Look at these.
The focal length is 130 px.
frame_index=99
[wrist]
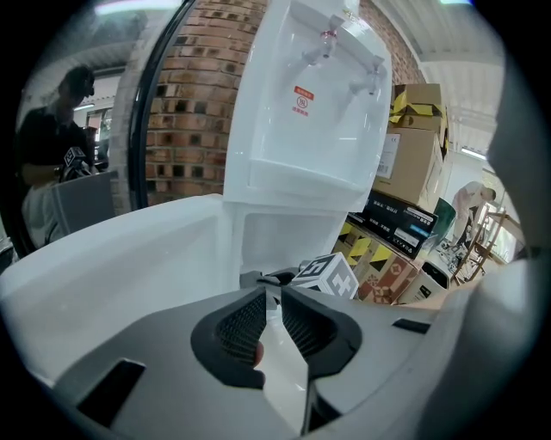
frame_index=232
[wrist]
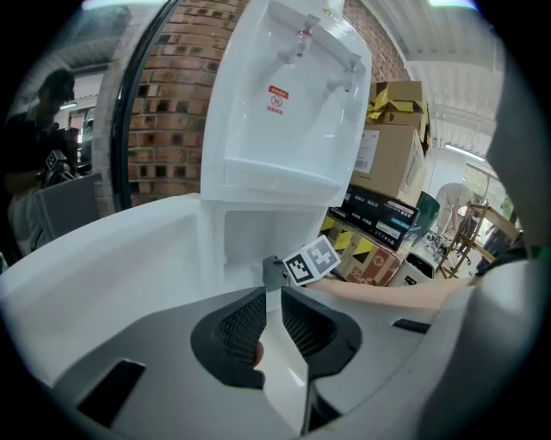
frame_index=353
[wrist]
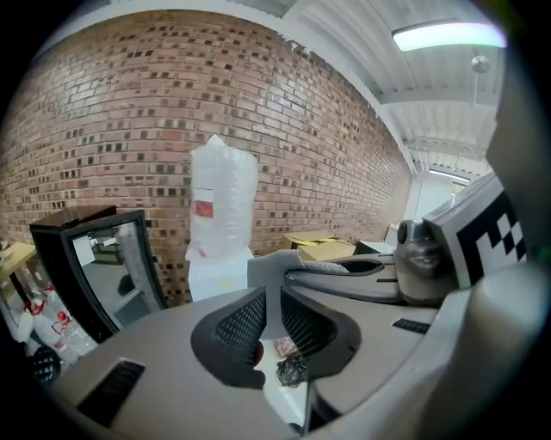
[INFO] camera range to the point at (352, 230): 1.669 m.
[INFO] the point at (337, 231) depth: 1.465 m.
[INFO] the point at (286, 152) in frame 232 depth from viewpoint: 0.217 m.
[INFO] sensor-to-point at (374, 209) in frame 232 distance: 0.379 m.
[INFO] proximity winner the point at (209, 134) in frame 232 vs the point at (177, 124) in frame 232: The point at (209, 134) in frame 232.
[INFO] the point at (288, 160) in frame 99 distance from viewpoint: 0.201 m.
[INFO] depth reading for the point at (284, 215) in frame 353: 1.008 m.
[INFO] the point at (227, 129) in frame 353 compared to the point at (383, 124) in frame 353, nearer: The point at (227, 129) in frame 353.
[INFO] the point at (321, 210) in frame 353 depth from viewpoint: 1.220 m.
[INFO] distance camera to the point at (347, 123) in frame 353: 1.085 m.
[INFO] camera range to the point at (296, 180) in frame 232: 0.192 m.
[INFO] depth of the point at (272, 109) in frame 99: 0.158 m.
